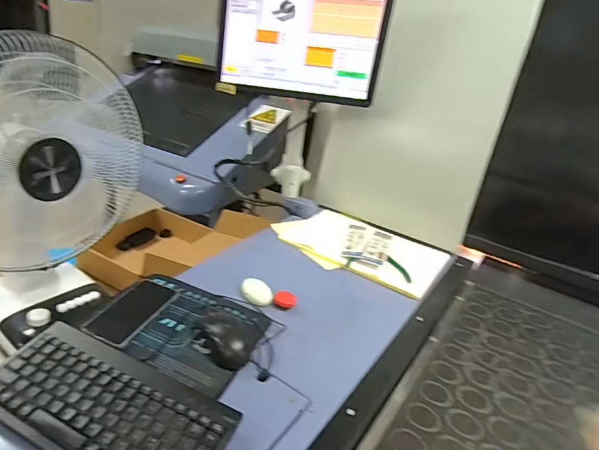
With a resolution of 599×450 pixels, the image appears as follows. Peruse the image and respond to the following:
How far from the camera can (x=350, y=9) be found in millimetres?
934

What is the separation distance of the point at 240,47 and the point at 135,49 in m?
1.667

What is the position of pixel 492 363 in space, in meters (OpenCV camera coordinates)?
(0.289, 0.213, 0.732)

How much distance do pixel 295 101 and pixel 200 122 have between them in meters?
1.003

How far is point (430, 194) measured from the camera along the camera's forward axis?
1099 mm

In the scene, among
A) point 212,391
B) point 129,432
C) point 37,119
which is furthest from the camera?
point 37,119

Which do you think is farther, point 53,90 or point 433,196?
point 433,196

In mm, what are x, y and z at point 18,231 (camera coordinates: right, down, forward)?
(-686, 17, 945)

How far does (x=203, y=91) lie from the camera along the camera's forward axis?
190.4cm

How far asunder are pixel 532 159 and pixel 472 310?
0.944 meters

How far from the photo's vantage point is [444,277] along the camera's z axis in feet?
3.213

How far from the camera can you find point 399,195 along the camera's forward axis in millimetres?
1125

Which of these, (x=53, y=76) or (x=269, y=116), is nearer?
(x=53, y=76)

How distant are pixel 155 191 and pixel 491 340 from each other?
4.398 ft

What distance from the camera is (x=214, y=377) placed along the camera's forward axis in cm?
56.9

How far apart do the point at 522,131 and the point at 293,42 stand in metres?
0.986

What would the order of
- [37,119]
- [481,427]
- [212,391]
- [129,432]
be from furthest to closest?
[37,119] → [481,427] → [212,391] → [129,432]

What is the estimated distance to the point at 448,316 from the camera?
2.738 feet

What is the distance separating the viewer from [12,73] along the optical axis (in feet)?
2.370

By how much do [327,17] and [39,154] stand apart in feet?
2.182

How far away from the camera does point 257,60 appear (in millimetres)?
1001

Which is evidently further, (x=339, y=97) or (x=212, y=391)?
(x=339, y=97)

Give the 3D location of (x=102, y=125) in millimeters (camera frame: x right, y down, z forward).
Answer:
(-448, -227, 905)
